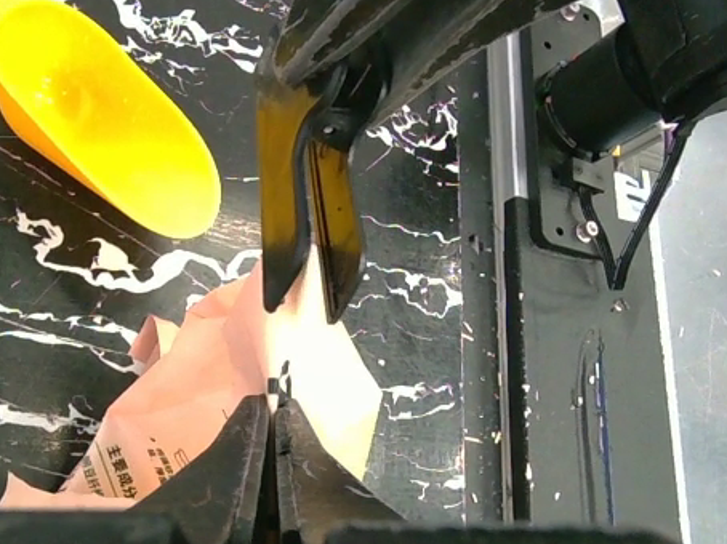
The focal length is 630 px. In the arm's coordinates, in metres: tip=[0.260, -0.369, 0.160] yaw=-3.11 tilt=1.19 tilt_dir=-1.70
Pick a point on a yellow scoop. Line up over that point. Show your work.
Yellow scoop: at (77, 100)
Where the gripper would land: (153, 462)
Error right in the image ≈ -0.050 m
Error up in the image ≈ 0.159 m
Image right, in the arm's axes = (cos(yaw), sin(yaw)) = (cos(-3.11), sin(-3.11)) = (-1.000, -0.032)
Image up, in the arm's axes = (-sin(yaw), cos(yaw)) = (0.032, -1.000)
Move = error right × image right + error up × image up = -0.050 × (-1.000, -0.032) + 0.159 × (0.032, -1.000) = (0.055, -0.157) m
New position = tip + move = (0.260, -0.369) + (0.055, -0.157) = (0.315, -0.526) m
Distance to move = √(0.055² + (-0.157)²) = 0.166 m
Lined up already (within 0.02 m)? 0.166 ≥ 0.02, so no
